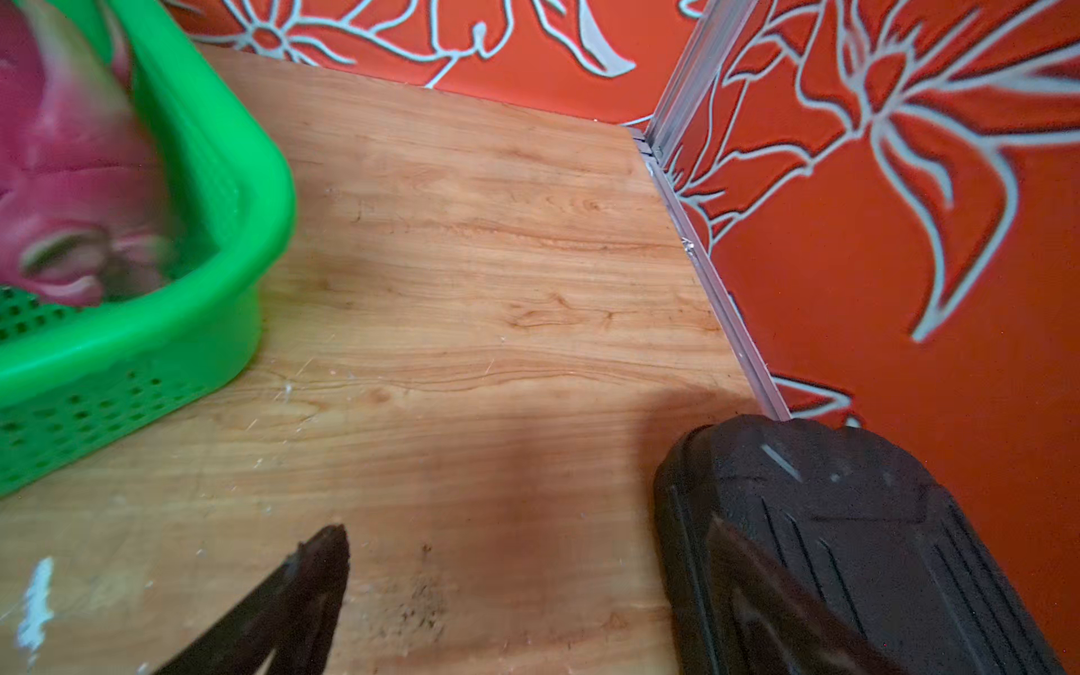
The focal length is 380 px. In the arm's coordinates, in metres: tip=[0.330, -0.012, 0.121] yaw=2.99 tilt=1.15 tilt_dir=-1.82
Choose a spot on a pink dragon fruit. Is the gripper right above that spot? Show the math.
Pink dragon fruit: pixel (84, 193)
Spot straight below the gripper: (481, 594)
Error right in the image ~ -0.186 m
Error up in the image ~ 0.118 m
Image right, in the arm's axes = (cos(yaw), sin(yaw)) = (cos(2.99), sin(2.99)) = (-0.989, 0.151)
Image up, in the arm's axes = (-sin(yaw), cos(yaw)) = (-0.151, -0.989)
Move = error right * image right + error up * image up = -0.186 * (-0.989, 0.151) + 0.118 * (-0.151, -0.989) = (0.166, -0.145) m
Goal = tip + move = (0.330, -0.012) + (0.166, -0.145) = (0.496, -0.157) m
Distance to move = sqrt(0.166**2 + (-0.145)**2) = 0.220 m
Lined up (within 0.02 m)? 0.220 >= 0.02, so no
